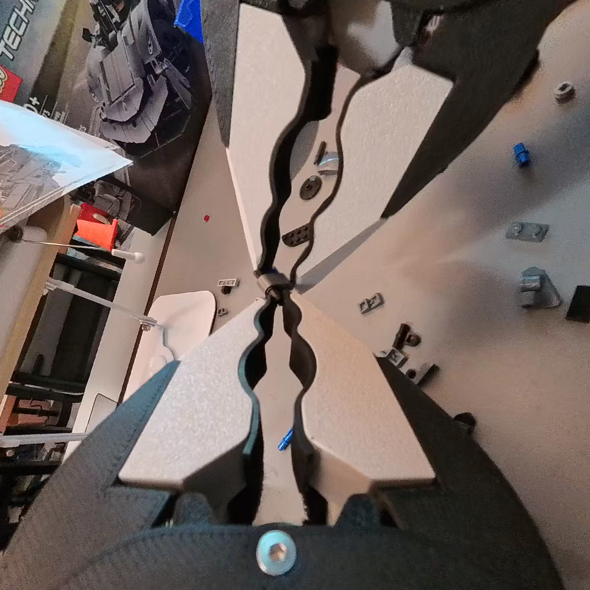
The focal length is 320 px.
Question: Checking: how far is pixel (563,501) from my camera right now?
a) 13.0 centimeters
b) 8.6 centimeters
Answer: a

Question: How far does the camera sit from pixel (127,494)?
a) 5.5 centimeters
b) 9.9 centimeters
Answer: a

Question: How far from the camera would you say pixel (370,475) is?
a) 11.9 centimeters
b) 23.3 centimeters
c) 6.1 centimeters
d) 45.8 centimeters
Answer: c

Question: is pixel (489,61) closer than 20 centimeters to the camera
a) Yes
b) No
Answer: a

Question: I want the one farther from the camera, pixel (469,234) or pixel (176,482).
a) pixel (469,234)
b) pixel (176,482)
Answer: a

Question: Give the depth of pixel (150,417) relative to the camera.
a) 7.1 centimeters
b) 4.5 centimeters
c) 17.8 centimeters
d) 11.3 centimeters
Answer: a

